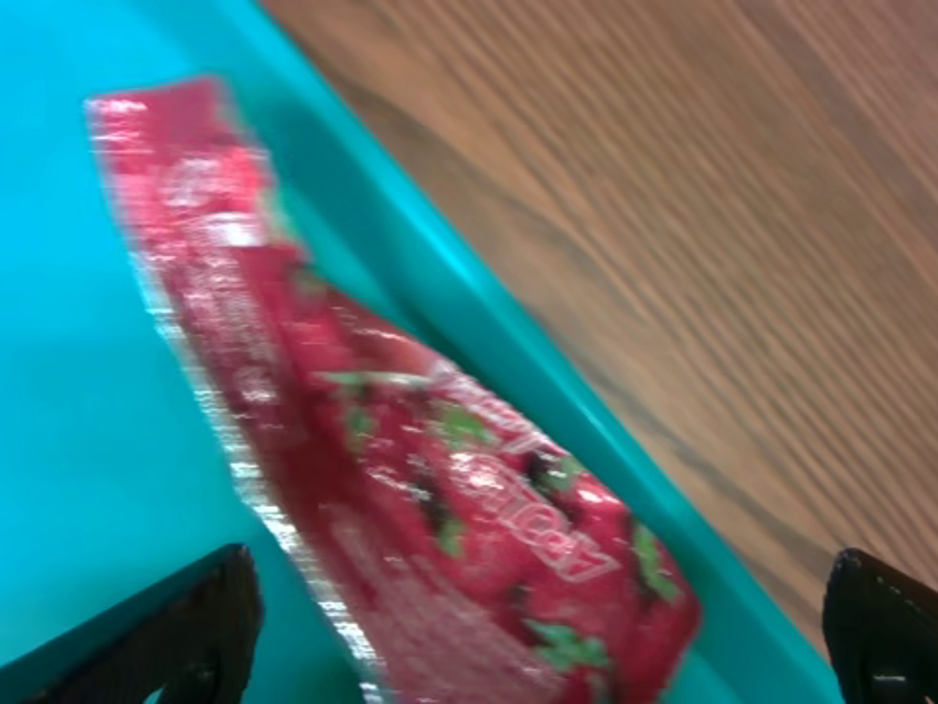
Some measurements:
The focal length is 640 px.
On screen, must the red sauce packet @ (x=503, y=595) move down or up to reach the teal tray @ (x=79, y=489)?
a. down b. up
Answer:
b
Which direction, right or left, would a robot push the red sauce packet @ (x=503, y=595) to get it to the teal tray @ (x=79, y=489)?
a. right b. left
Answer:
b
